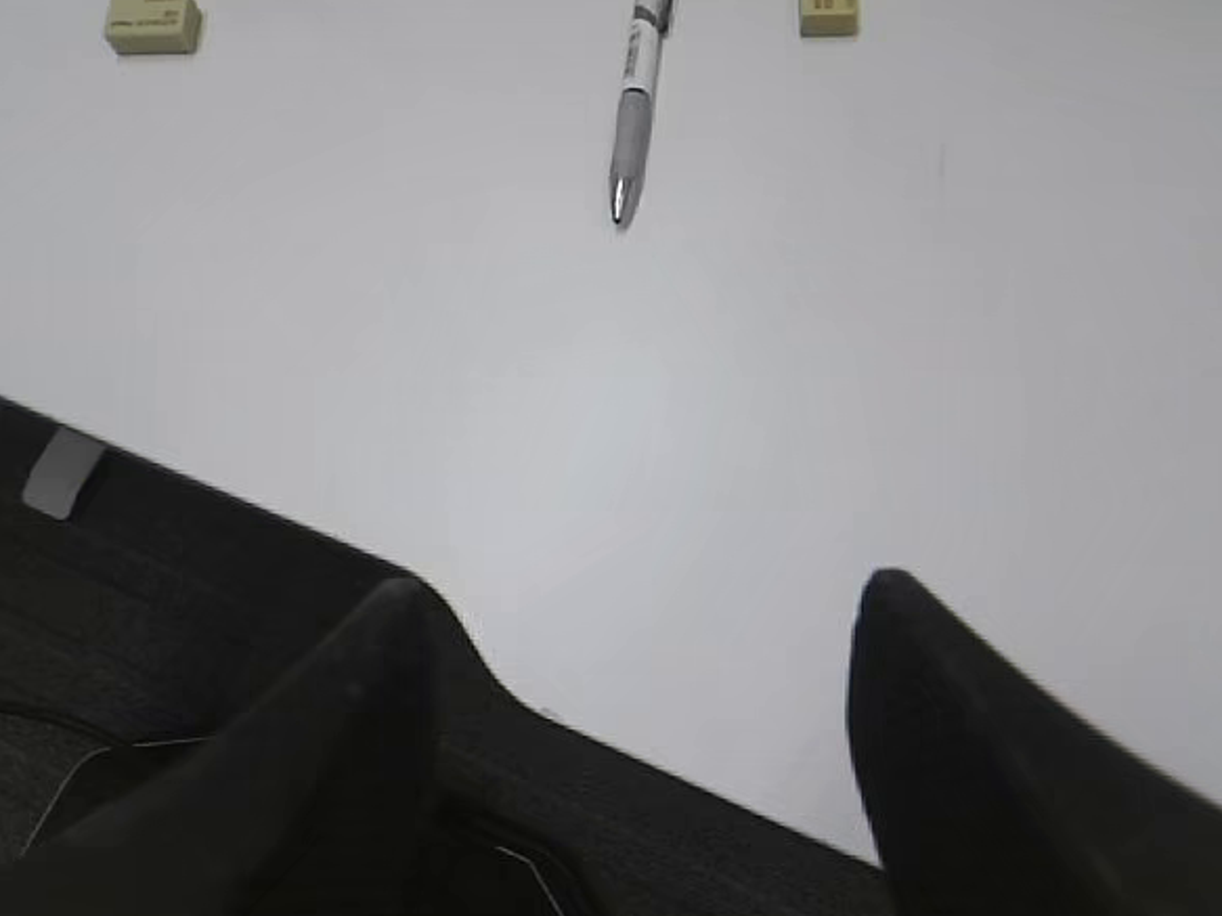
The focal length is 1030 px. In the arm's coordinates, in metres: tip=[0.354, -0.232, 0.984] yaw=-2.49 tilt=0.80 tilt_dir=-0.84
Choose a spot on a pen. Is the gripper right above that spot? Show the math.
Pen: pixel (642, 103)
Spot straight below the gripper: (692, 763)
Offset right in the image ≈ -0.012 m
Offset up in the image ≈ 0.235 m
Image right, in the arm's axes = (cos(yaw), sin(yaw)) = (cos(-2.49), sin(-2.49)) = (-0.795, -0.606)
Image up, in the arm's axes = (-sin(yaw), cos(yaw)) = (0.606, -0.795)
Move = offset right × image right + offset up × image up = -0.012 × (-0.795, -0.606) + 0.235 × (0.606, -0.795) = (0.152, -0.180) m
Goal = tip + move = (0.354, -0.232) + (0.152, -0.180) = (0.506, -0.412) m
Length of the move = √(0.152² + (-0.180)²) = 0.236 m
Lined up (within 0.02 m)? 0.236 ≥ 0.02, so no
